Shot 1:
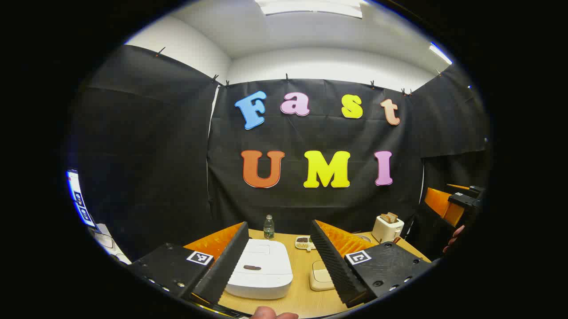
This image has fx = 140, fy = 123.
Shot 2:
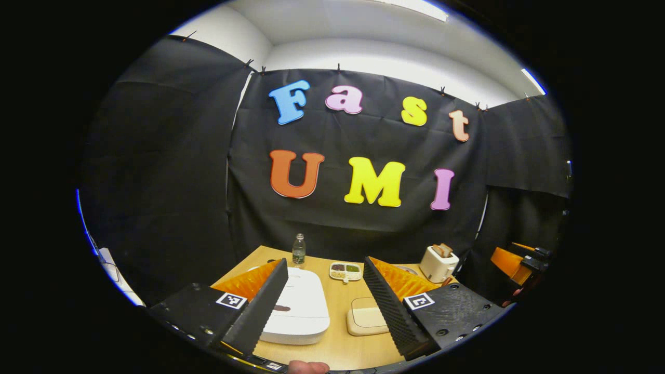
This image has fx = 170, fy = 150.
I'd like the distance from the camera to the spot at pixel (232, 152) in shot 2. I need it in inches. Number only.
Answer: 33.5
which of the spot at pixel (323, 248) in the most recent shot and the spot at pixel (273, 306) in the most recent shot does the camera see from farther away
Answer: spot at pixel (323, 248) in the most recent shot
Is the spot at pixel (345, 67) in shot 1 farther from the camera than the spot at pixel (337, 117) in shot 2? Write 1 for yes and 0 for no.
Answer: 1
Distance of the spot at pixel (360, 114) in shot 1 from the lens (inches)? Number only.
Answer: 36.2
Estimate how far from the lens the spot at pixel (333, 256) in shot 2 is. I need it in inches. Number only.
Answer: 37.3
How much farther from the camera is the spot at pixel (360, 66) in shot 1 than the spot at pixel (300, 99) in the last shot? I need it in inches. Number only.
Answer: 7.9
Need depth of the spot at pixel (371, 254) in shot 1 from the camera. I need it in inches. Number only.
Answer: 2.4
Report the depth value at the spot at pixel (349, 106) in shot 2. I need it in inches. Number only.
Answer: 33.4
